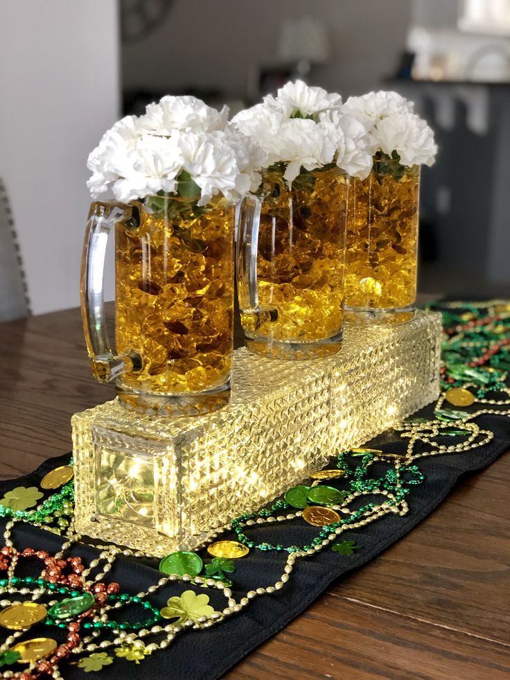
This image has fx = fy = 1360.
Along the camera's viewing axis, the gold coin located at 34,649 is 86.3 centimeters out.
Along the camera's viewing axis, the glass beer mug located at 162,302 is 98.2 centimeters out.
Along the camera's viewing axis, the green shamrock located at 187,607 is 92.0 centimeters out.
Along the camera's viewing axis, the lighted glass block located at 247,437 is 106.1 centimeters out.
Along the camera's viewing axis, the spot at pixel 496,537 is 102.8 centimeters out.
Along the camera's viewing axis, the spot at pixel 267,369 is 114.4 centimeters out.
